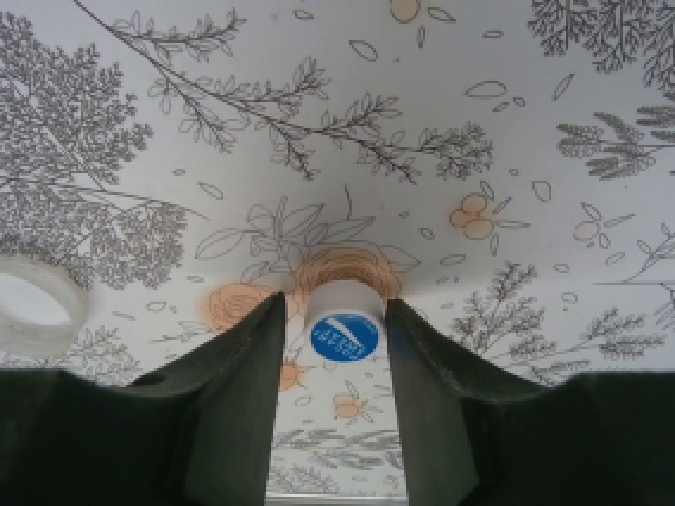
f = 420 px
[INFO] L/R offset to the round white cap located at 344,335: right 0.004 m
